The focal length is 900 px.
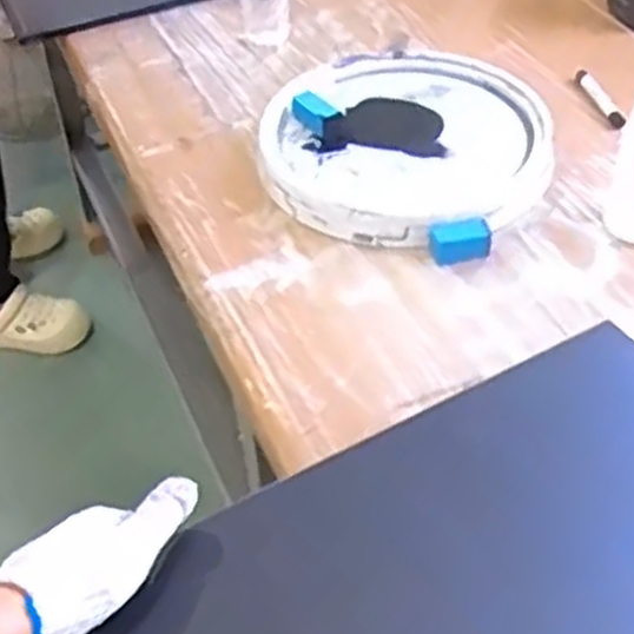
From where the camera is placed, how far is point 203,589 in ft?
1.856

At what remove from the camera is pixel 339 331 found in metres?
0.789

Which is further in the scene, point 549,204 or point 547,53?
point 547,53

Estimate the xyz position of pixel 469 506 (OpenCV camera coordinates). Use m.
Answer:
(0.104, 0.129, 0.635)

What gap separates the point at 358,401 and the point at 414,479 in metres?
0.125

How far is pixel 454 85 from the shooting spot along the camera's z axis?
3.287 feet

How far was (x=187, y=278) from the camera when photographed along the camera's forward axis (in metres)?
0.855

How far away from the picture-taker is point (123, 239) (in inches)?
73.03

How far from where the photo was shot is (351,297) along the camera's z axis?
0.816m

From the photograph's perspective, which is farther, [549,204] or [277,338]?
[549,204]

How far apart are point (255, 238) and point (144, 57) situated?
1.296 feet

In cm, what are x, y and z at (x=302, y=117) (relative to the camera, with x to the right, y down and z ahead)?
(-1.6, -21.4, 95.7)

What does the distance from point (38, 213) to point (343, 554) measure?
1652mm

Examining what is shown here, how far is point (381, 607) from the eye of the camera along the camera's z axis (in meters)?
0.608

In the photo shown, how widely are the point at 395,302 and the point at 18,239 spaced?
144.0 centimetres

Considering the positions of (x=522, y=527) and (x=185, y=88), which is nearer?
(x=522, y=527)

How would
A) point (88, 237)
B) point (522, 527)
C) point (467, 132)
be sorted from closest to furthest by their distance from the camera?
1. point (522, 527)
2. point (467, 132)
3. point (88, 237)

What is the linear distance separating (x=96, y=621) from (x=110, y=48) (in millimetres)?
838

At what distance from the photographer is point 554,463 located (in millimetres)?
652

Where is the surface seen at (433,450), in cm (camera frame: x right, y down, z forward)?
(8.0, 9.2, 63.9)

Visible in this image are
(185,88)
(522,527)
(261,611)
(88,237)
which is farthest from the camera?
(88,237)

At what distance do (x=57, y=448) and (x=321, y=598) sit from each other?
134.2 centimetres

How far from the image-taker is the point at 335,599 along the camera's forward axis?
59.6 cm
